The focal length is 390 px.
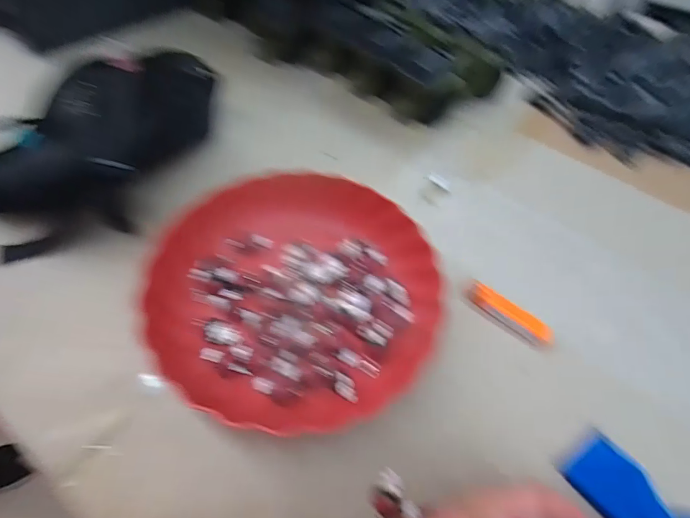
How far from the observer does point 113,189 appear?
383 millimetres

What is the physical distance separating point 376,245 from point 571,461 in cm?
24.0

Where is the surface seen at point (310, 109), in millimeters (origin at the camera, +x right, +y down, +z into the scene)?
(-46, -201, 525)

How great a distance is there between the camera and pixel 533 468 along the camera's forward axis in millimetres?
305

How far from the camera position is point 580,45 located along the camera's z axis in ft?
2.136

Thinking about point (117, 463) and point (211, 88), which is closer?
point (117, 463)

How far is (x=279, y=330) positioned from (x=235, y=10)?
0.555m

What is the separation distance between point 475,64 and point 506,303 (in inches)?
13.62

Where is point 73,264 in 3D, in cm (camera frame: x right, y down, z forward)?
(-26.0, 0.5, 37.2)

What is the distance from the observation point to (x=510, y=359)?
350 millimetres

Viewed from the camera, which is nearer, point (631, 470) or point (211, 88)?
point (631, 470)

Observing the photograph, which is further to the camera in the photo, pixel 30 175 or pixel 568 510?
pixel 30 175

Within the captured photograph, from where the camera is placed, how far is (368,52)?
0.540 metres

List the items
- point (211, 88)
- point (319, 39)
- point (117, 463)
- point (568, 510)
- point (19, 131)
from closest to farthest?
point (568, 510) → point (117, 463) → point (19, 131) → point (211, 88) → point (319, 39)

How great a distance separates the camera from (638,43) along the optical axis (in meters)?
0.640

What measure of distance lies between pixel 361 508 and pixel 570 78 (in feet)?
2.180

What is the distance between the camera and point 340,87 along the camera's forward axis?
0.565 meters

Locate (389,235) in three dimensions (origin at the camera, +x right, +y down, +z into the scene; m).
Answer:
(0.043, -0.023, 0.380)

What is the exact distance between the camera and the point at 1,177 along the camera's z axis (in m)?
0.379

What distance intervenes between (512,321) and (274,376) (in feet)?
0.725

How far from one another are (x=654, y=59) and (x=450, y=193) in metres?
0.457

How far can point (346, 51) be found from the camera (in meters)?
0.565

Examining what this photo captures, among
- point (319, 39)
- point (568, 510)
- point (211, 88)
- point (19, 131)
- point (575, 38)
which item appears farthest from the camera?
point (575, 38)
